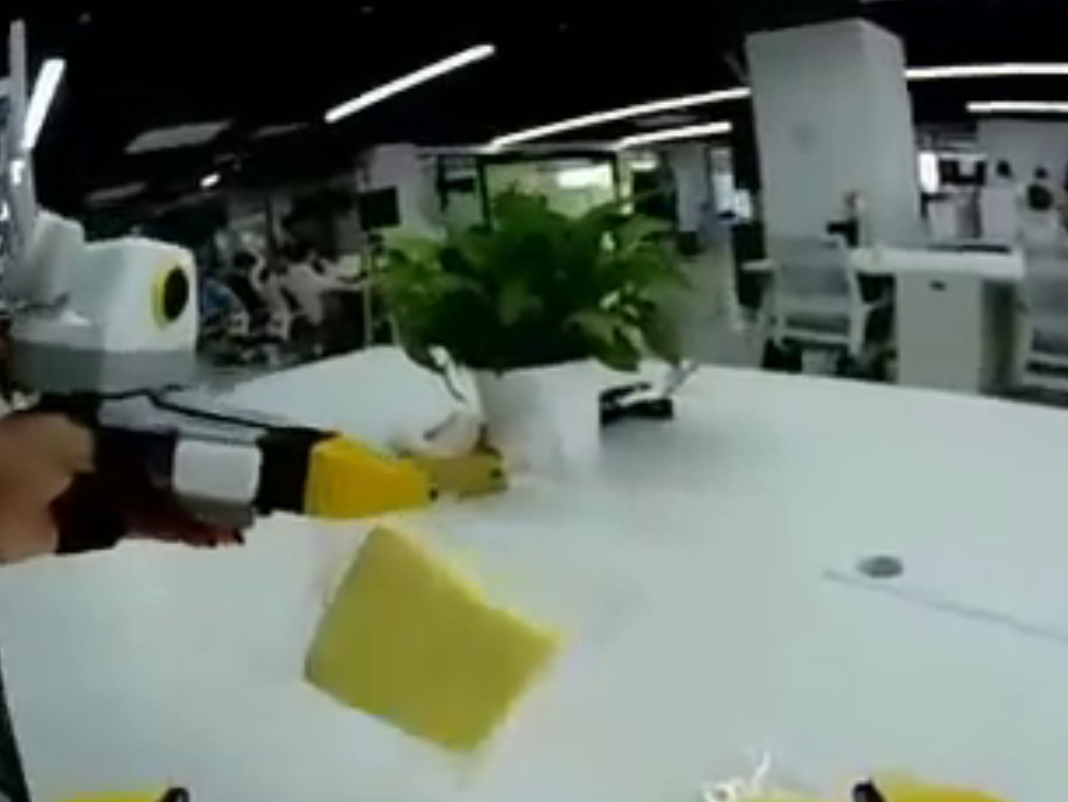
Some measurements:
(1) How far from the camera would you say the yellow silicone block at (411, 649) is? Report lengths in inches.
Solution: about 10.8 in
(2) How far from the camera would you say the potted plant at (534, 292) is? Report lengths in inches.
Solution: about 30.6 in
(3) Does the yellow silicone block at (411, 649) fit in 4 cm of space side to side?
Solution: no
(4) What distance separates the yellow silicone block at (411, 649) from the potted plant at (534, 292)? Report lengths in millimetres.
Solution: about 569 mm
